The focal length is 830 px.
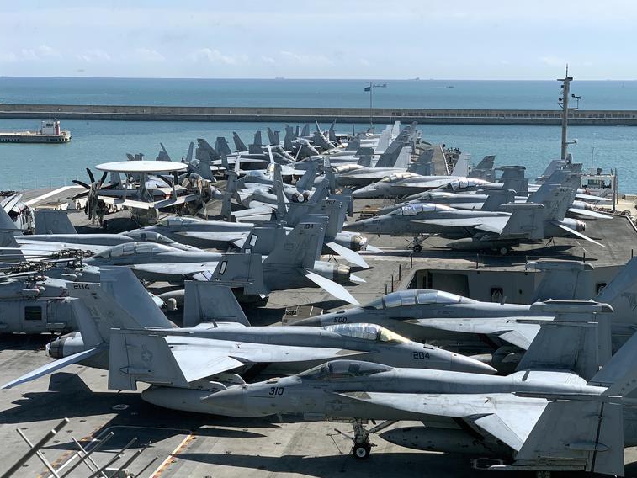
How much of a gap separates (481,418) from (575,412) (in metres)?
2.62

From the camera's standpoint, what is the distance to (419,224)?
5017 cm

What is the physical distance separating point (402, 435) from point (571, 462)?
440 centimetres

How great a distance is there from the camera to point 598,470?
1895cm

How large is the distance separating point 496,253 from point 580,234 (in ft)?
16.2

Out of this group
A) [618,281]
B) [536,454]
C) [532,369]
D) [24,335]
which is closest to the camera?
[536,454]

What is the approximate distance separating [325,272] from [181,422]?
511 inches

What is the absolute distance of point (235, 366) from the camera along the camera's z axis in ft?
82.2

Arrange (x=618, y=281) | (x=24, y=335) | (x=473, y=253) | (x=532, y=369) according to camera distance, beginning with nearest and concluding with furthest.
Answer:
(x=532, y=369), (x=618, y=281), (x=24, y=335), (x=473, y=253)

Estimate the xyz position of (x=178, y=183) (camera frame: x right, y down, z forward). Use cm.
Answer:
(-1191, -470, 7098)

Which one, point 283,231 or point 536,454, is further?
point 283,231

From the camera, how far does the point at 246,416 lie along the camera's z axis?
24.3m

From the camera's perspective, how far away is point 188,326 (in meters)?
28.9

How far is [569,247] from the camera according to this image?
49666 millimetres

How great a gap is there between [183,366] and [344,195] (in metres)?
26.3

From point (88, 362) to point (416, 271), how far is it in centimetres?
2080

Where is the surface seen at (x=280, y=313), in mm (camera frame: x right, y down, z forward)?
(-1647, 3240, 36194)

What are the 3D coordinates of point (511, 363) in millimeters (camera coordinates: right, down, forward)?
(6379, 4109, 27509)

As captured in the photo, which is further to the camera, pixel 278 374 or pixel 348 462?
pixel 278 374

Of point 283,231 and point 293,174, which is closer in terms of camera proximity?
point 283,231

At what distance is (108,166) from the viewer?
61524mm

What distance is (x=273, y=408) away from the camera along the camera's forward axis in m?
23.0

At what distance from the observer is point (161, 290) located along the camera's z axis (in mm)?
40215
